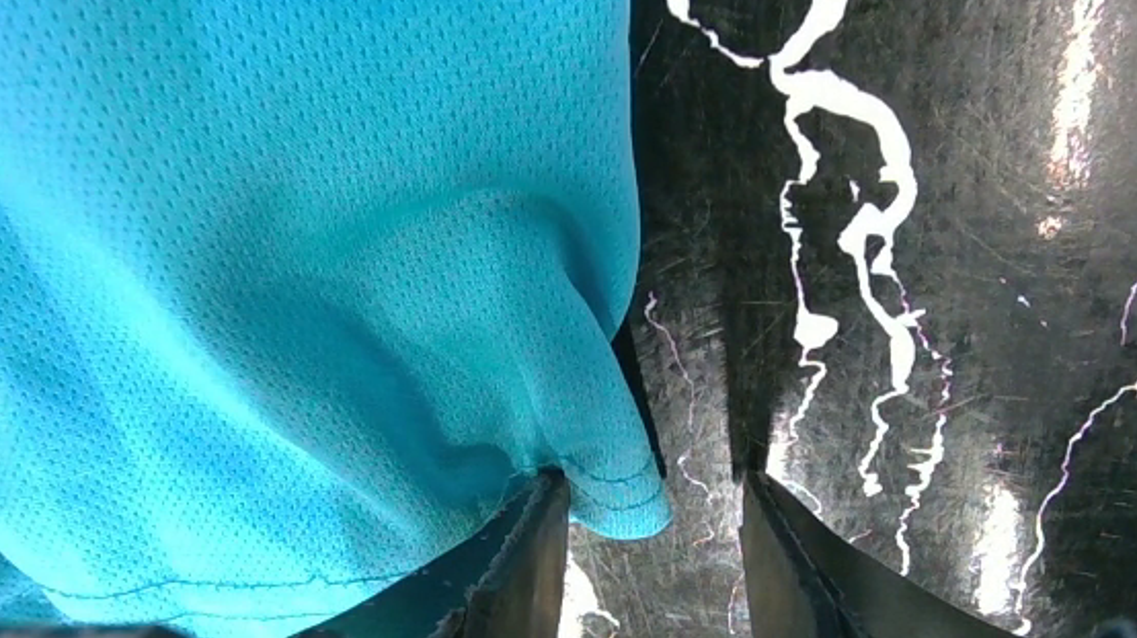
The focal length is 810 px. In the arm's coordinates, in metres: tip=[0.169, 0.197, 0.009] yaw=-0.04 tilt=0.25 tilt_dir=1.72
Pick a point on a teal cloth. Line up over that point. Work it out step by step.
Teal cloth: at (317, 216)
Going straight down, the gripper lands at: (651, 492)
Gap right in the picture ≈ -0.041 m
Gap up in the picture ≈ 0.060 m
Picture right, in the arm's axes = (cos(yaw), sin(yaw)) = (cos(-0.04), sin(-0.04)) = (0.999, -0.040)
Picture up, in the arm's axes = (-sin(yaw), cos(yaw)) = (0.040, 0.999)
Move = gap right · picture right + gap up · picture up = -0.041 · (0.999, -0.040) + 0.060 · (0.040, 0.999) = (-0.039, 0.062) m
Goal = tip + move = (0.169, 0.197) + (-0.039, 0.062) = (0.130, 0.259) m
Distance to move = √((-0.039)² + 0.062²) = 0.073 m
Lined up already (within 0.02 m)? 0.073 ≥ 0.02, so no
